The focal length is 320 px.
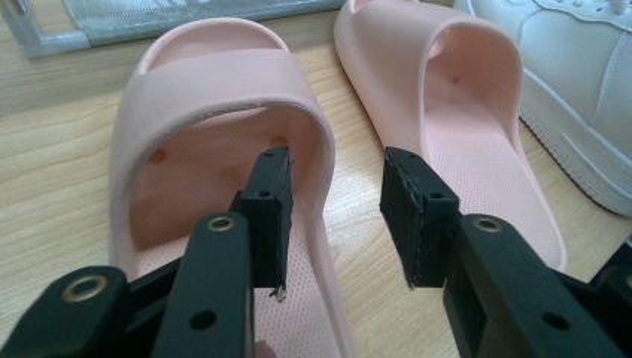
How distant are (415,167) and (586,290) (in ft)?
0.16

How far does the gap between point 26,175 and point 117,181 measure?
0.344ft

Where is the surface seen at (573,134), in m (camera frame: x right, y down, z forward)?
(0.201, -0.035, 0.251)

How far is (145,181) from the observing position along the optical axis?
158 millimetres

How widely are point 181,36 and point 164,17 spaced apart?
3.15 inches

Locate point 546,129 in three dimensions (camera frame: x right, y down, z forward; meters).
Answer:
(0.193, -0.042, 0.269)

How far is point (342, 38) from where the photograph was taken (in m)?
0.26

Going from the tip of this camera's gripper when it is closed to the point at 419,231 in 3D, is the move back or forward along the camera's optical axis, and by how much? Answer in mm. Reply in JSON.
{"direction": "back", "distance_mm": 26}

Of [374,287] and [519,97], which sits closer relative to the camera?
[374,287]

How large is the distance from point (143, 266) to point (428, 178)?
13.3 centimetres

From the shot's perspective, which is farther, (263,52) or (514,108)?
(514,108)

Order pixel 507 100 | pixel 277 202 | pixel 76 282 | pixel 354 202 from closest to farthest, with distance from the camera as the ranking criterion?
pixel 76 282
pixel 277 202
pixel 354 202
pixel 507 100

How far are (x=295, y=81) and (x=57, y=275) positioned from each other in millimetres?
135

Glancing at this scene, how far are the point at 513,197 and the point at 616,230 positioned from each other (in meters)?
0.12

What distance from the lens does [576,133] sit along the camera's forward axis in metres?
0.25

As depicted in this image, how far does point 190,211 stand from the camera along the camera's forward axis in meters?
0.16

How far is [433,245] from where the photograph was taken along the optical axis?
0.269 feet

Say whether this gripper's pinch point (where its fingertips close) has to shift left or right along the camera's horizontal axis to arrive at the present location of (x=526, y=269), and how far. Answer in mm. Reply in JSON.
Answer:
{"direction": "right", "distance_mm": 35}

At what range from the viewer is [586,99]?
239mm

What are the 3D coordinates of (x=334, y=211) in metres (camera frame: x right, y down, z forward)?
(0.011, 0.019, 0.193)

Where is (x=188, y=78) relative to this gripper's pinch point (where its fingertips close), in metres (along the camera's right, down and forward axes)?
(-0.056, -0.036, 0.021)

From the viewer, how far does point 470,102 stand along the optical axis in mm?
246

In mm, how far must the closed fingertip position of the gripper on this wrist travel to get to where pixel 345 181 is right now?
100

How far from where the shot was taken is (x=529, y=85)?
27.3 cm

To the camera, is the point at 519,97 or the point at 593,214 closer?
the point at 519,97

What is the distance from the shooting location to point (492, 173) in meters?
0.20

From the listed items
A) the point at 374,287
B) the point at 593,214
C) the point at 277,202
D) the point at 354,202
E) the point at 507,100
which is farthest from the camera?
the point at 593,214
